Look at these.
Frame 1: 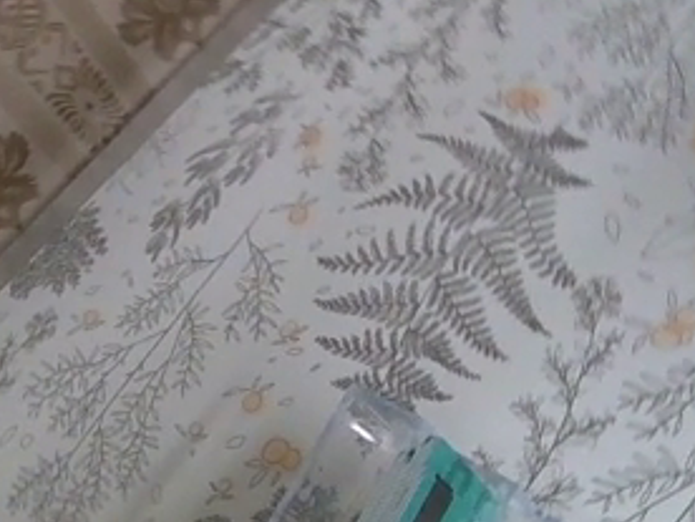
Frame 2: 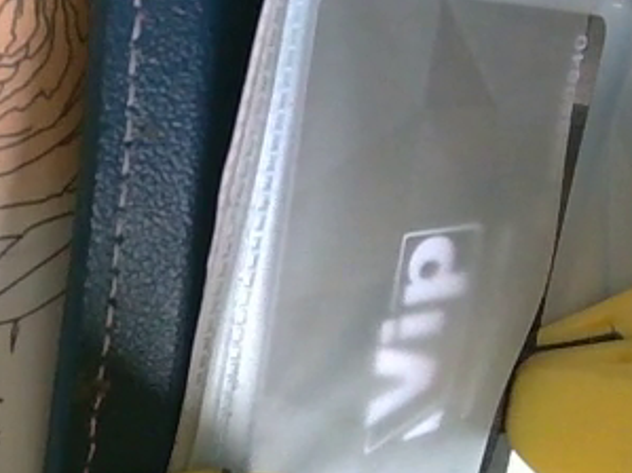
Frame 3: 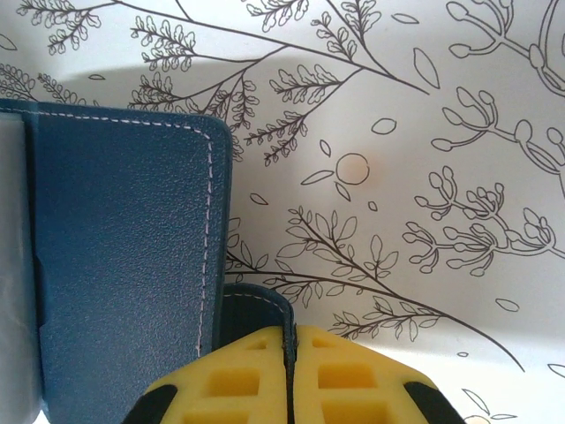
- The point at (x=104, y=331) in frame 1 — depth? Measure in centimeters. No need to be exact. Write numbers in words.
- Forty-four centimetres
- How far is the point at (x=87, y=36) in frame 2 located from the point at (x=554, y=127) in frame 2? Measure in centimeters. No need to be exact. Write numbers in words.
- Seven centimetres
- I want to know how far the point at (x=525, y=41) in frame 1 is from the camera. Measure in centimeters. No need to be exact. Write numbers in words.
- Forty-five centimetres
